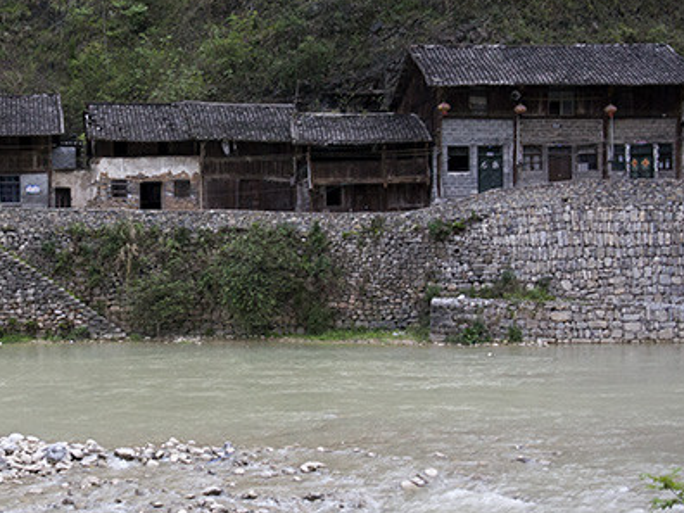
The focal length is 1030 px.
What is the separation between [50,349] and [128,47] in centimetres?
2112

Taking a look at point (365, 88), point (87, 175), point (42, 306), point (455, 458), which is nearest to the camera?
point (455, 458)

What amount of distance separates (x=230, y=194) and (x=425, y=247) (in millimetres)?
8110

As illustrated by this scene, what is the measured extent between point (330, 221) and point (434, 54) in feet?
32.1

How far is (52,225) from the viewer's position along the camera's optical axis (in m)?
28.3

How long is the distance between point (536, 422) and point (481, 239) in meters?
13.3

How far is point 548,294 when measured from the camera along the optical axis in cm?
2895

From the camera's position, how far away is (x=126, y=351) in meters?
25.3

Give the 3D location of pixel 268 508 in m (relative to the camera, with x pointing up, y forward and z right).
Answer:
(-2.73, 11.22, -0.82)

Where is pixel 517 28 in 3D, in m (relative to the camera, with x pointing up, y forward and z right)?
(9.14, 42.90, 6.79)

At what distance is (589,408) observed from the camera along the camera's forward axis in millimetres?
17804

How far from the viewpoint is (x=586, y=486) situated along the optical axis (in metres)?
12.2

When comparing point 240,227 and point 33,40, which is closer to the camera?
point 240,227

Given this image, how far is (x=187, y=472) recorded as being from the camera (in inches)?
505

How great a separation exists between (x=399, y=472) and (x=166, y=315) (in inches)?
624

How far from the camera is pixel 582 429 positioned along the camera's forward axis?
15.9 metres

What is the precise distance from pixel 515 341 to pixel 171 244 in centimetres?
948

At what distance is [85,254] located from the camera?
1103 inches

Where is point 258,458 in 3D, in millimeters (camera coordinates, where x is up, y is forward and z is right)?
(-2674, 13697, -1135)

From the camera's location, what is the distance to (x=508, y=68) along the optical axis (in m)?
35.9

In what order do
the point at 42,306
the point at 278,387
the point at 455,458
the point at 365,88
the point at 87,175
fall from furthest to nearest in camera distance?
1. the point at 365,88
2. the point at 87,175
3. the point at 42,306
4. the point at 278,387
5. the point at 455,458

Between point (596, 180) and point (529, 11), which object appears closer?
point (596, 180)

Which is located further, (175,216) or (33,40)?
(33,40)
